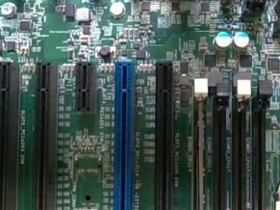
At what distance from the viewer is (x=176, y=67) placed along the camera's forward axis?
0.662 feet

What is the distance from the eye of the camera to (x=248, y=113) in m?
0.194

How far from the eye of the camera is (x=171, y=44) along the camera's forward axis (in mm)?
203

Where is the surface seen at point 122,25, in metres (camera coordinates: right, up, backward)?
(-0.009, 0.043, -0.206)

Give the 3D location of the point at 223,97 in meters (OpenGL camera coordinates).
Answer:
(0.041, 0.003, -0.183)

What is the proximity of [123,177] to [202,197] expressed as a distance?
0.137 ft

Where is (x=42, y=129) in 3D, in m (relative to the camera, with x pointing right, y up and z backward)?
(-0.050, -0.013, -0.201)

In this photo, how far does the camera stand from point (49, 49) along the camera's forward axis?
8.21 inches

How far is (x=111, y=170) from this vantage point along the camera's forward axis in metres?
0.200

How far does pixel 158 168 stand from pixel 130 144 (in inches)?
0.75

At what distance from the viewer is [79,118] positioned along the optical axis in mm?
204

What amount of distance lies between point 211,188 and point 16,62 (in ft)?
0.404

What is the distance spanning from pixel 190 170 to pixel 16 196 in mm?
92

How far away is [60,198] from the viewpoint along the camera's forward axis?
20.1cm

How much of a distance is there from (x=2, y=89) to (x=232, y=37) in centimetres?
12.3

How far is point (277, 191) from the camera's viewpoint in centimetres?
19.0

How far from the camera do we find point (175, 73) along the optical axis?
0.661 ft
